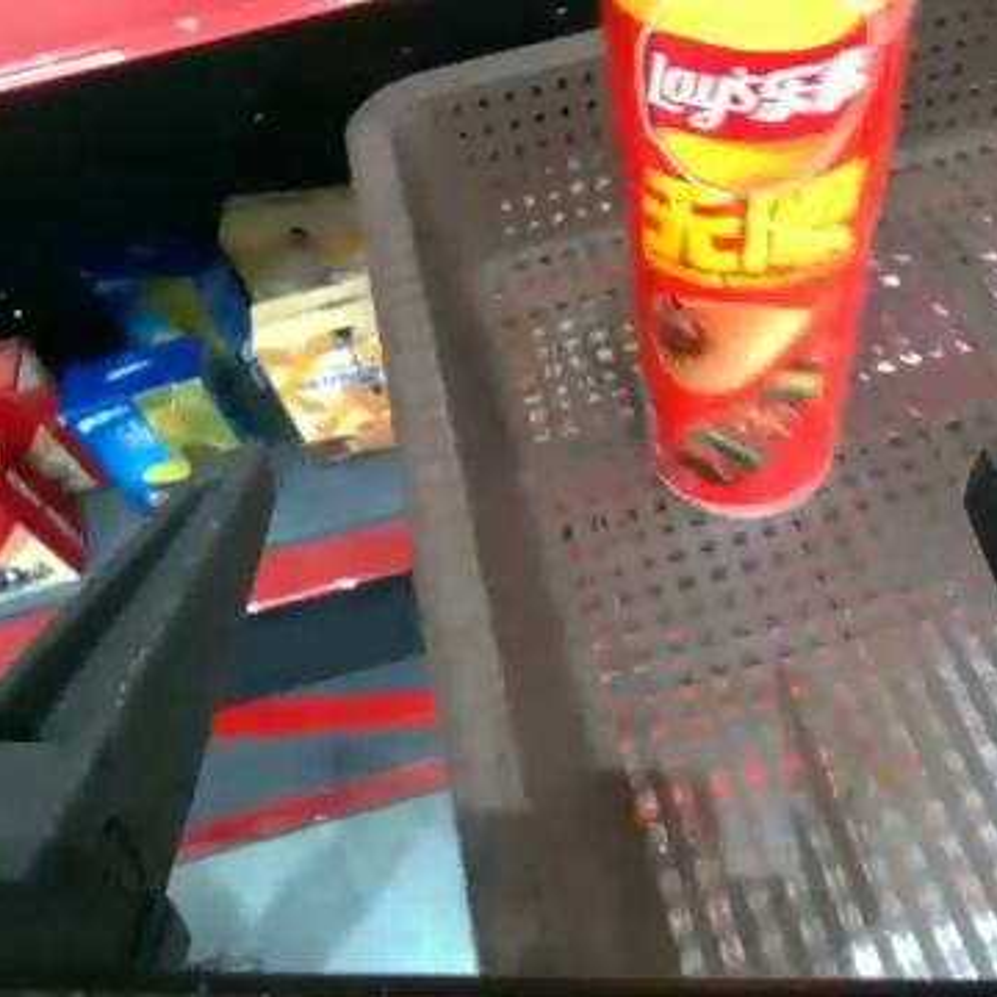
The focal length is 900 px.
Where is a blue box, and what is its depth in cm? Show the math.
Position in the image: (145, 414)
Edge pixels: (93, 453), (214, 361)
Apparent span = √((214 − 93)² + (453 − 361)²) = 152 px
Real span ≈ 10.6 cm
Depth = focal length × real span ÷ apparent span = 900 × 10.6 ÷ 152 = 62.8 cm
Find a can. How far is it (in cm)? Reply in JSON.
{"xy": [754, 81], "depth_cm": 18.3}
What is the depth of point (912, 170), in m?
0.410
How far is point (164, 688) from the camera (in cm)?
8.6
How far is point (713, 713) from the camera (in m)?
0.287
